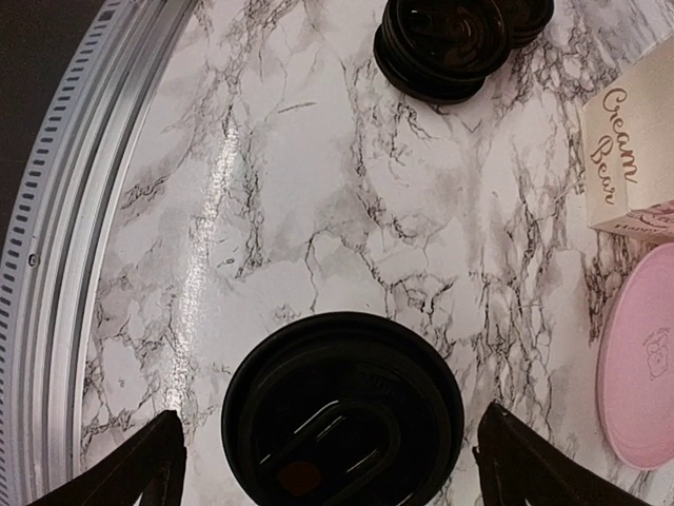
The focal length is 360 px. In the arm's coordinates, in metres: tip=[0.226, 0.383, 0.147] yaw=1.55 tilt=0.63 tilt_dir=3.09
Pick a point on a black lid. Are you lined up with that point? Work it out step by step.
Black lid: pixel (342, 411)
Spot straight below the gripper: (330, 420)
Gap right in the image ≈ 0.004 m
Gap up in the image ≈ 0.003 m
Image right, in the arm's axes = (cos(yaw), sin(yaw)) = (cos(1.55), sin(1.55)) = (0.021, 1.000)
Image up, in the arm's axes = (-sin(yaw), cos(yaw)) = (-1.000, 0.021)
Move = gap right × image right + gap up × image up = 0.004 × (0.021, 1.000) + 0.003 × (-1.000, 0.021) = (-0.003, 0.004) m
Target = tip + move = (0.226, 0.383) + (-0.003, 0.004) = (0.223, 0.387) m
Distance to move = √((-0.003)² + 0.004²) = 0.005 m
Lined up (within 0.02 m)? 0.005 < 0.02, so yes
